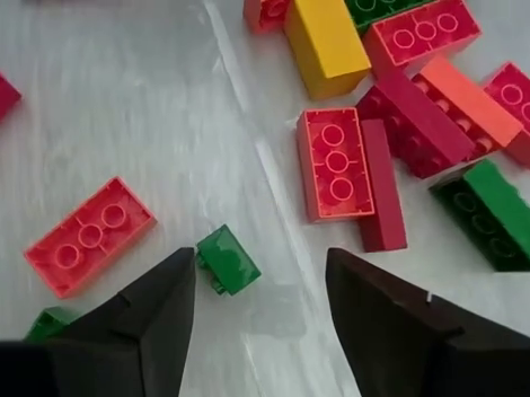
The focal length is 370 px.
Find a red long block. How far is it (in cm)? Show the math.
Pixel: (89, 236)
Edge pixels: (42, 280), (139, 198)
Apparent size = sqrt((139 - 42)^2 + (280 - 198)^2) = 127 px
Physical size ≈ 6.5 cm
Depth = focal length * physical size / apparent size = 370 * 6.5 / 127 = 18.9 cm
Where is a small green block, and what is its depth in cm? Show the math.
Pixel: (228, 258)
Edge pixels: (206, 237), (243, 288)
Apparent size = sqrt((243 - 206)^2 + (288 - 237)^2) = 63 px
Physical size ≈ 3.1 cm
Depth = focal length * physical size / apparent size = 370 * 3.1 / 63 = 18.2 cm
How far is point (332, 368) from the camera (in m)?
0.207
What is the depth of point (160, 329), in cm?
7.2
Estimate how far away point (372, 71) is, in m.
0.243
